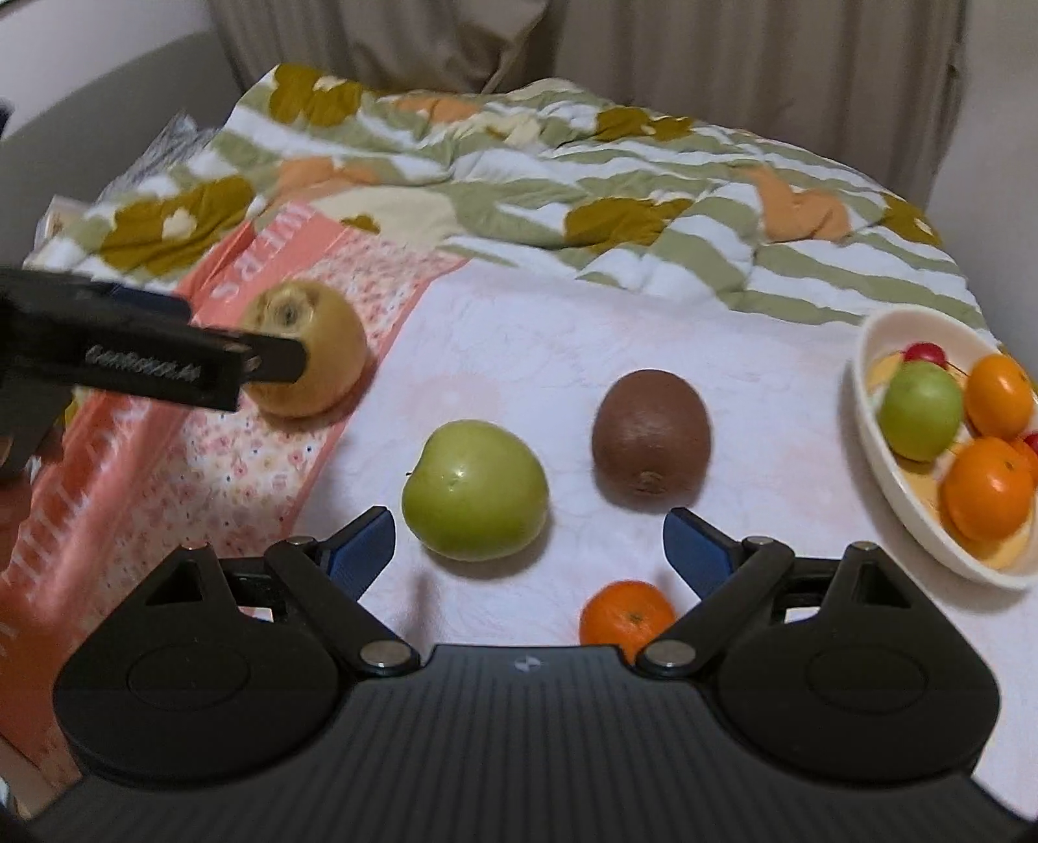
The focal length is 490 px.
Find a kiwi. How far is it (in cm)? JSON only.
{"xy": [651, 436], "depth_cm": 18.6}
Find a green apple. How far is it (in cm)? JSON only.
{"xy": [475, 498], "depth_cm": 16.4}
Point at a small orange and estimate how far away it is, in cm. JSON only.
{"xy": [625, 617], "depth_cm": 14.8}
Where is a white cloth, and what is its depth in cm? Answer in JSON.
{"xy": [552, 338], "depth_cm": 27.1}
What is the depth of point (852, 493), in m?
0.20
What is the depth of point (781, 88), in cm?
95.1
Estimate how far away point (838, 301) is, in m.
0.59
